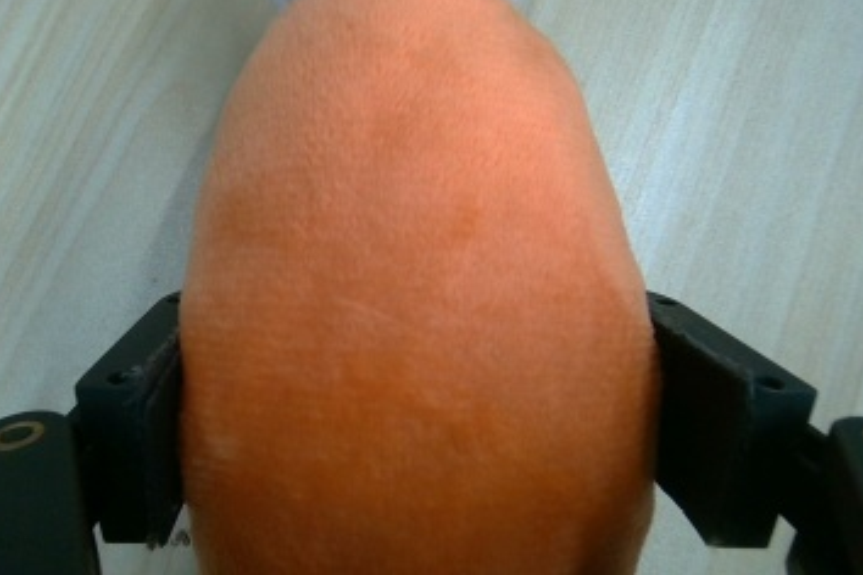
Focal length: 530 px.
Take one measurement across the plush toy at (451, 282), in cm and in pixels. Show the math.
Physical size ≈ 6.5 cm
Edge pixels: (186, 282), (642, 282)
Size in the image = 642 − 186 = 456 px
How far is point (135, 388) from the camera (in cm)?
6.5
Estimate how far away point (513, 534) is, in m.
0.063
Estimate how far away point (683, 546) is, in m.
0.118
